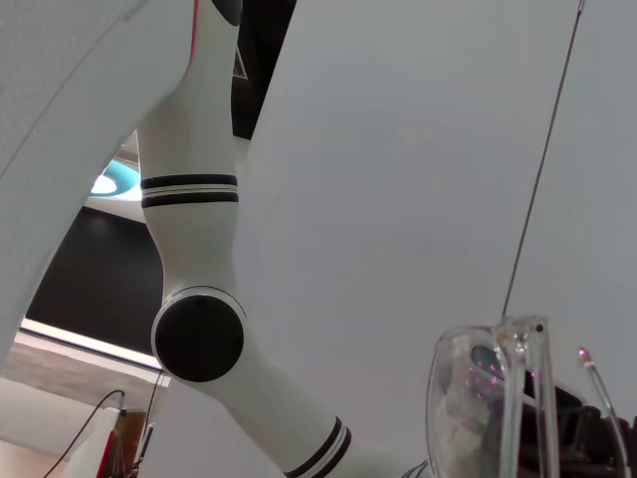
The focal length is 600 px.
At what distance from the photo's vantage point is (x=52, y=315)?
152.97 inches

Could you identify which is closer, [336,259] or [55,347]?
[336,259]

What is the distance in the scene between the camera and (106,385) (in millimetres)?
3551

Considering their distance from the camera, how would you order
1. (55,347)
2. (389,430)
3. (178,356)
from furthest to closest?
(55,347)
(389,430)
(178,356)

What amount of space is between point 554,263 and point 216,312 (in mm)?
483

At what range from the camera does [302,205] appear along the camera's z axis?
29.99 inches

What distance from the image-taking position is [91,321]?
3872mm

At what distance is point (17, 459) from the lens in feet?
9.323

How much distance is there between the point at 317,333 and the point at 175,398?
186mm

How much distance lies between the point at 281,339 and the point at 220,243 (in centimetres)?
32.0

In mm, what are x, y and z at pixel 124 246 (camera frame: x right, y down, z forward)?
(-1309, 37, 3959)

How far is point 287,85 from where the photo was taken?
78.9 centimetres

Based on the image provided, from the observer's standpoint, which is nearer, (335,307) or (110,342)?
(335,307)

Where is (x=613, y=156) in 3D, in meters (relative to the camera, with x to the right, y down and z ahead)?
(0.364, -0.106, 0.768)

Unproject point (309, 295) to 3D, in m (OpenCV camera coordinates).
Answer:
(-0.020, 0.067, 0.742)

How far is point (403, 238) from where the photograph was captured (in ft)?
2.469

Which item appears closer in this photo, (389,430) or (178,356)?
(178,356)

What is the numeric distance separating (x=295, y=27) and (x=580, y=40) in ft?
1.228

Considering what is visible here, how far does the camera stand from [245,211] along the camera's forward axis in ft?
2.498

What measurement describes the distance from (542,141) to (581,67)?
11.5cm

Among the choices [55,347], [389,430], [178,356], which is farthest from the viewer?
[55,347]

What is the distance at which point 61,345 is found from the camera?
3810 millimetres

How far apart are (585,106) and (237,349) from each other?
0.587 meters
